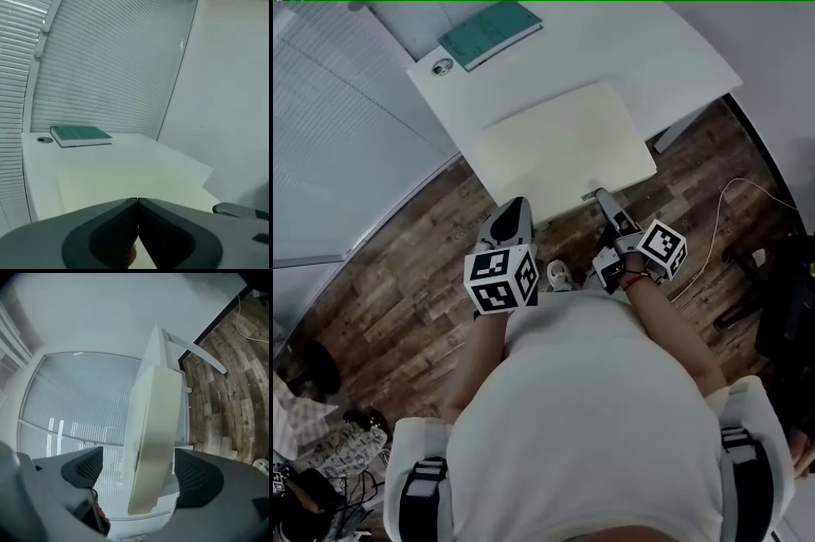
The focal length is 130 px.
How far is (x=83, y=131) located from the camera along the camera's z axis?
614mm

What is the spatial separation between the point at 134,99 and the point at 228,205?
2.755 ft

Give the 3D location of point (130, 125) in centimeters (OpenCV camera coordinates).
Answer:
(-2.9, -6.8, 97.3)

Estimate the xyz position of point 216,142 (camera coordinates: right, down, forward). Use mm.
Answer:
(701, 71, 1005)

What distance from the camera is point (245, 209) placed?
0.434ft

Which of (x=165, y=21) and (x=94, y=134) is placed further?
(x=165, y=21)

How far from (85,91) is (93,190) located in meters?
0.524

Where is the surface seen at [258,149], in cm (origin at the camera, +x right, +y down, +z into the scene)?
(100.9, 12.5, 81.1)

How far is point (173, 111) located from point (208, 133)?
1.235 feet

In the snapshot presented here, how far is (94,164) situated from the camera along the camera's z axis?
0.428 metres

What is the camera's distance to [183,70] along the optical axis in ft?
3.697

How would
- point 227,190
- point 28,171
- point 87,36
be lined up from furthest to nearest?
point 227,190
point 87,36
point 28,171

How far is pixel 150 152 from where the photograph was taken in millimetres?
691

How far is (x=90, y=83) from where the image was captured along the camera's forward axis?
64.4 cm

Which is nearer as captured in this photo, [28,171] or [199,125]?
[28,171]

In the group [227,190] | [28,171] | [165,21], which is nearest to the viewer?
[28,171]

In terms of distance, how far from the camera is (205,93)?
40.71 inches

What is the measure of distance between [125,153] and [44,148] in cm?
33.8

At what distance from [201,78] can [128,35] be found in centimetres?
75.0

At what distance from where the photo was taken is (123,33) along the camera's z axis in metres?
0.645

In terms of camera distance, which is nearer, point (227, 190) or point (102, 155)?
point (102, 155)

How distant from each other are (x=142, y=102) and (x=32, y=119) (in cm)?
72.3

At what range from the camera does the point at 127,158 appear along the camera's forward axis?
538 millimetres
